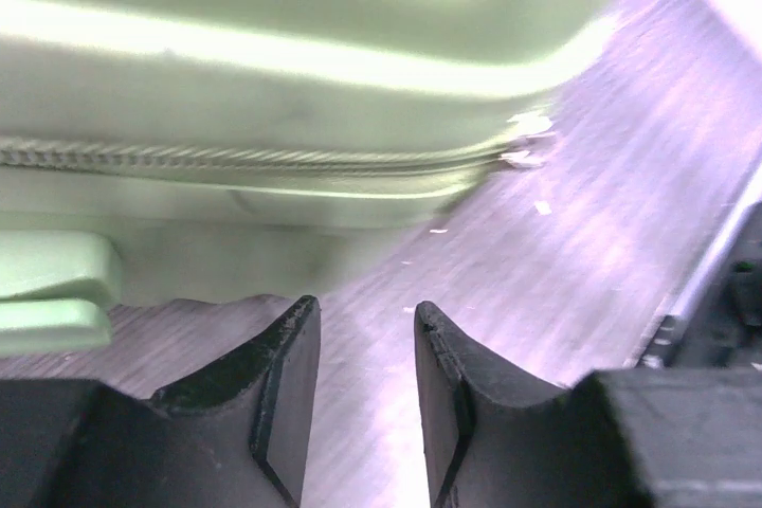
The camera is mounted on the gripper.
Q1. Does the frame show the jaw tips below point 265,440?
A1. no

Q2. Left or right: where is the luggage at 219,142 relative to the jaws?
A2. left

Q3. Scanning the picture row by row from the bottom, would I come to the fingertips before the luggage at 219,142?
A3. yes

